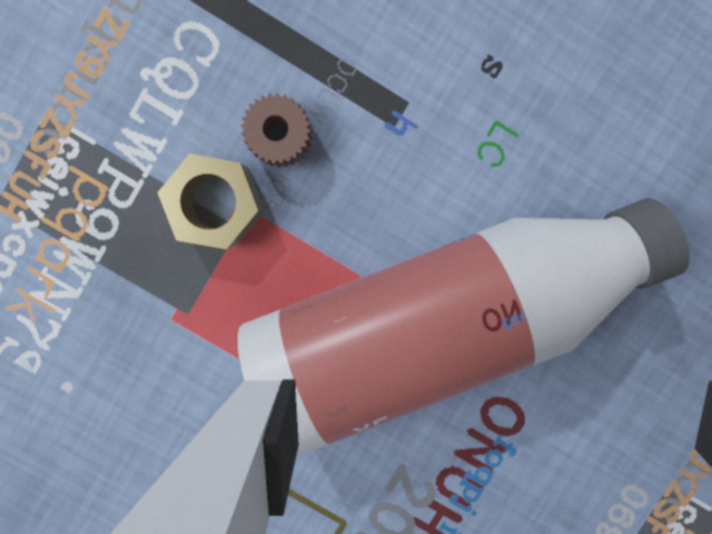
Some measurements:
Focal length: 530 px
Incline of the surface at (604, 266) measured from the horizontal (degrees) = 24
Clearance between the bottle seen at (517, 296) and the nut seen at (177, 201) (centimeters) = 2.8
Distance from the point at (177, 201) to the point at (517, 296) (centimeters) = 12.4
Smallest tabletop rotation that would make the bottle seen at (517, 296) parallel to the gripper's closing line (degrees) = 21
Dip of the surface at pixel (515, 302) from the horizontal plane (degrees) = 9
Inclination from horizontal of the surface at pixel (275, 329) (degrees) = 59
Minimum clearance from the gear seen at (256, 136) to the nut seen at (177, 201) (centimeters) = 0.6
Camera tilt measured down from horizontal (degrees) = 84
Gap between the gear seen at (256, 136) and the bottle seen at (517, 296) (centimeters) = 4.9
